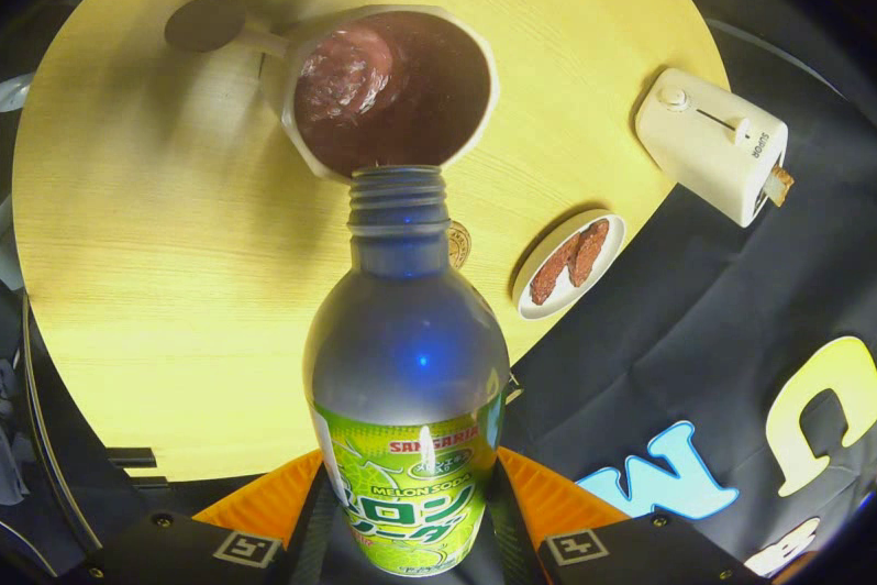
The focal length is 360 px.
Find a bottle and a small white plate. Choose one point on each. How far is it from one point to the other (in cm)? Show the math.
Bottle: at (406, 346), depth ≈ 8.4 cm
Small white plate: at (566, 294), depth ≈ 53.7 cm
Offset in the image plane ≈ 25.0 cm
Depth offset = 53.7 - 8.4 = 45.3 cm
Distance = √(offset in the image plane² + depth offset²) = √(25.0² + 45.3²) = 51.7 cm
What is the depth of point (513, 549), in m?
0.078
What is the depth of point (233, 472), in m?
0.487
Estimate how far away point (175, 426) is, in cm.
34.1
